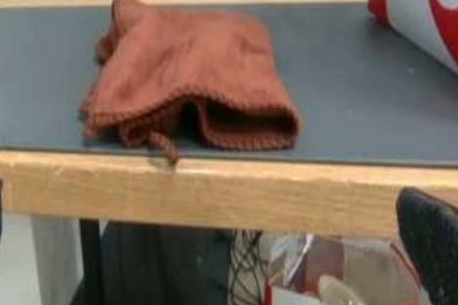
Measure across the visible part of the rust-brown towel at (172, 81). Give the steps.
Real span ≈ 10.7 cm
Edge pixels: (98, 71), (291, 98)
Span in the image = sqrt((291 - 98)^2 + (98 - 71)^2) = 195 px
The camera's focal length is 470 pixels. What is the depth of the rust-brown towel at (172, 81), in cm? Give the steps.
Distance = focal length * real span / span in the image = 470 * 10.7 / 195 = 25.8 cm
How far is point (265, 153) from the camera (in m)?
0.224
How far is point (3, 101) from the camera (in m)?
0.297
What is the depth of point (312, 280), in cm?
110.0
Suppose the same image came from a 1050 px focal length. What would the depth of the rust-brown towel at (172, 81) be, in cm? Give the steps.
Distance = focal length * real span / span in the image = 1050 * 10.7 / 195 = 57.6 cm
